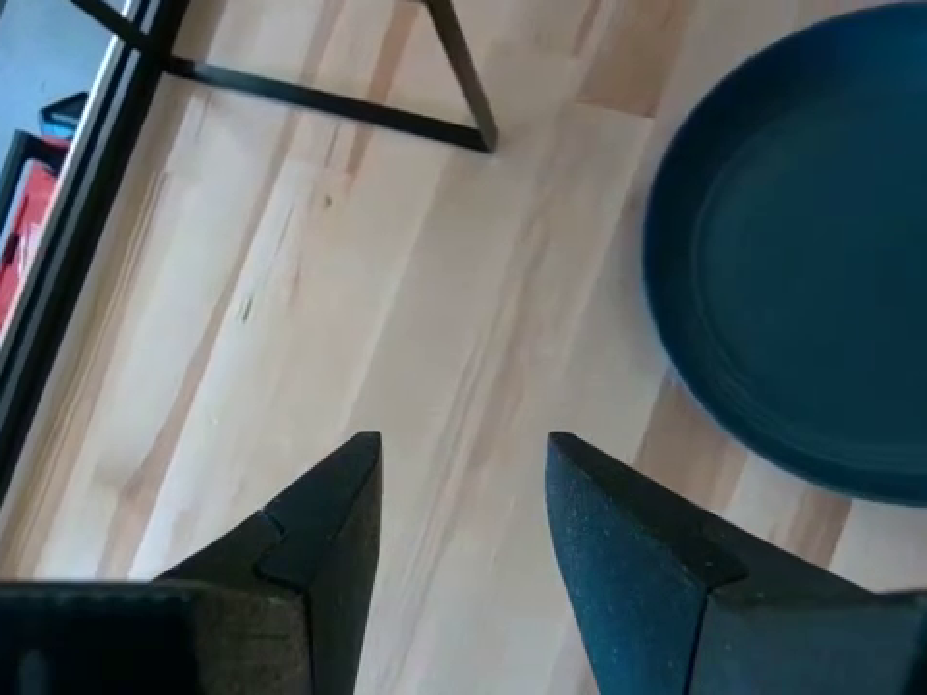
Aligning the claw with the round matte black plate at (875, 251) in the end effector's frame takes 0.19 m to the right and 0.01 m up.
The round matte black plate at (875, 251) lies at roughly 0.26 m from the camera.
